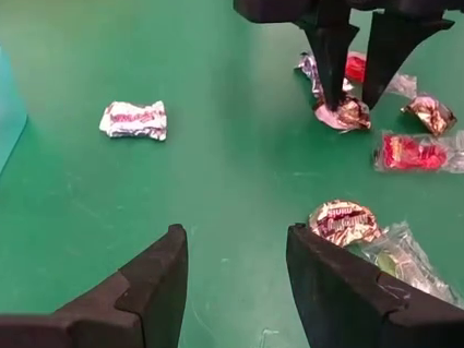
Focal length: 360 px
<question>From the image, estimate how long the silvery candy at (134, 119) really is. Use a full sentence.</question>
<answer>From one end to the other, the silvery candy at (134, 119) is roughly 0.053 metres.</answer>
